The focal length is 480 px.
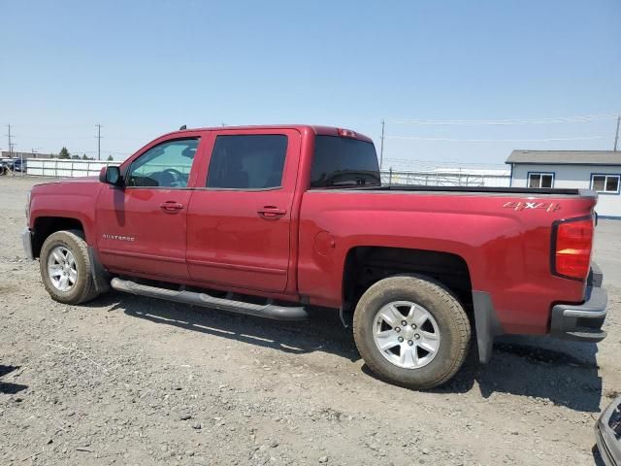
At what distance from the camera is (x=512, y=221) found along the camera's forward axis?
3236 mm

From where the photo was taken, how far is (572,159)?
2392cm

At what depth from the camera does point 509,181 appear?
25.0m

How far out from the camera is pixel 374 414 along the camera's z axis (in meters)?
3.33

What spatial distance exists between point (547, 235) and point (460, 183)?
25.2 meters

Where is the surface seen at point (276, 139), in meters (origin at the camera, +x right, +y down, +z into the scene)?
(-0.31, -0.84, 4.35)

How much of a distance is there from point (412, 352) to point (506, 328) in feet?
2.30

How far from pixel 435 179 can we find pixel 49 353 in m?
29.4

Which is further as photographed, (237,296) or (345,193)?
(237,296)

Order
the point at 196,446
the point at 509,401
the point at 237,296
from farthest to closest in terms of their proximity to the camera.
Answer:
1. the point at 237,296
2. the point at 509,401
3. the point at 196,446

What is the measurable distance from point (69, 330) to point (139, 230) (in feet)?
3.86

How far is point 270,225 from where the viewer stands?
163 inches

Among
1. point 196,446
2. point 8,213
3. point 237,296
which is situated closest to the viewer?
point 196,446

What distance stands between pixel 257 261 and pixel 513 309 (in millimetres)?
2089

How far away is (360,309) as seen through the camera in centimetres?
385

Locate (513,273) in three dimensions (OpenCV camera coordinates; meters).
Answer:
(1.38, 0.27, 3.28)

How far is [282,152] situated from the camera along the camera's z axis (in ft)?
14.0

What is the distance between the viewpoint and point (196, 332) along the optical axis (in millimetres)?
4840

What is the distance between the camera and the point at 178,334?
4.77 meters

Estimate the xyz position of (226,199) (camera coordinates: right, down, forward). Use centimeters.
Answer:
(-76, -30, 439)

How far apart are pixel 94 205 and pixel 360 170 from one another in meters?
2.88

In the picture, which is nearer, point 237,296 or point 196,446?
point 196,446

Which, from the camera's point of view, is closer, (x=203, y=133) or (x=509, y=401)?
(x=509, y=401)
